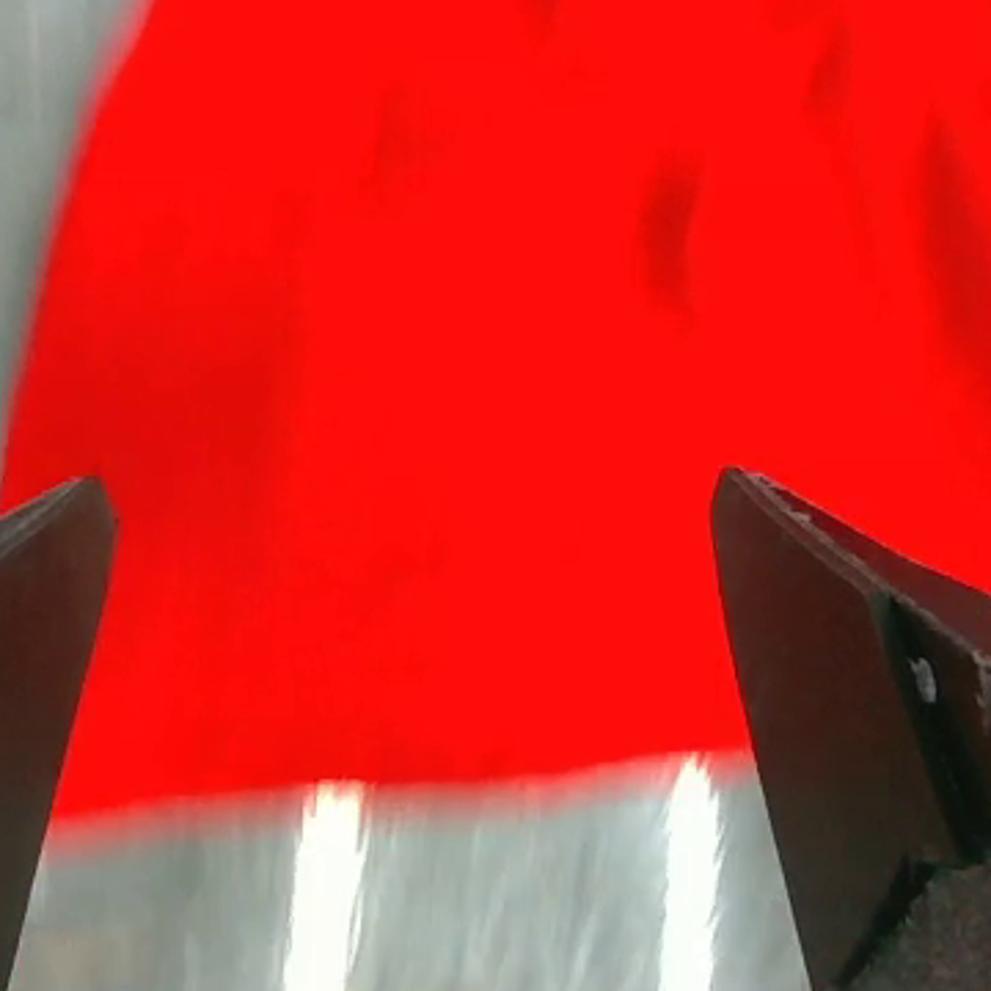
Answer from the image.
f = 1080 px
How much more forward travel do the fingers need to be level with the red cloth at <579, 139>?
[A] 10.2 inches
[B] 3.3 inches
[C] 5.8 inches
[C]
How far left/right must the TCP travel to sit in line with the red cloth at <579, 139>?
[A] 1.7 inches to the right
[B] 1.7 inches to the left
[A]
